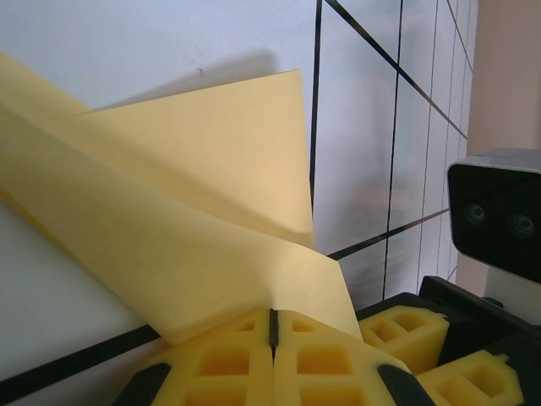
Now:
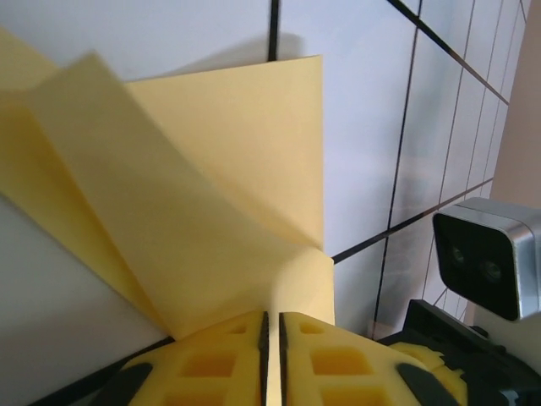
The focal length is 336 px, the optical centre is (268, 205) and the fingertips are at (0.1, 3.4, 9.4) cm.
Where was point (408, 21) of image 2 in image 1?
[390, 65]
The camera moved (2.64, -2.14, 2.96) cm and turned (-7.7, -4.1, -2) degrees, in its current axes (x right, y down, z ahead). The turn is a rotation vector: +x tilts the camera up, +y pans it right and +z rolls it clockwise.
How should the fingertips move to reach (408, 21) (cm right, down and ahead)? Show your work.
Match in image 1: (390, 65)
Lens distortion: small
Without the rotation = (390, 65) rotated by (7.7, 4.1, 2) degrees = (434, 8)
Disparity in x = 434 − 408 = 26 px
Pixels from centre = 434 − 268 = 166 px
Depth = (focal length × move right − pixels from centre × move ahead) / disparity = (336 × 2.64 − 166 × 2.96) / 26 = (887.04 − 491.36) / 26 = 395.68 / 26 = 15.2 cm
Right of the camera = (x − centre x) × depth / focal length = (408 − 268) × 15.2 / 336 = 6.3 cm
Down from the camera = (y − centre y) × depth / focal length = (21 − 205) × 15.2 / 336 = -8.3 cm
Offset = (right, down, depth) − fingertips = (6.3, -8.3, 15.2) − (0.1, 3.4, 9.4) = (6.2, -11.7, 5.8) cm
If I closed now, would that point be between the fingertips? no
